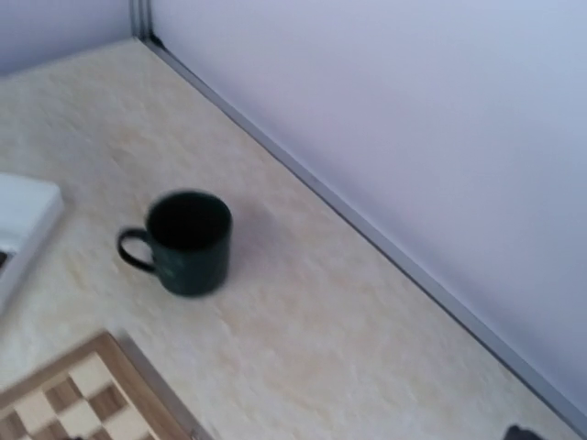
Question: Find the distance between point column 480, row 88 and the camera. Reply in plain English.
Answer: The depth of point column 480, row 88 is 0.425 m.

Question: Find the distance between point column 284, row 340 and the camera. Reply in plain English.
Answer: The depth of point column 284, row 340 is 0.487 m.

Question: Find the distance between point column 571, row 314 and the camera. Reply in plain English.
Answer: The depth of point column 571, row 314 is 0.440 m.

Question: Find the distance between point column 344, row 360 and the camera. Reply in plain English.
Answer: The depth of point column 344, row 360 is 0.479 m.

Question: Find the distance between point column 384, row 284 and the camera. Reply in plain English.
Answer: The depth of point column 384, row 284 is 0.553 m.

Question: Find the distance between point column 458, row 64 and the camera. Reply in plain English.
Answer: The depth of point column 458, row 64 is 0.432 m.

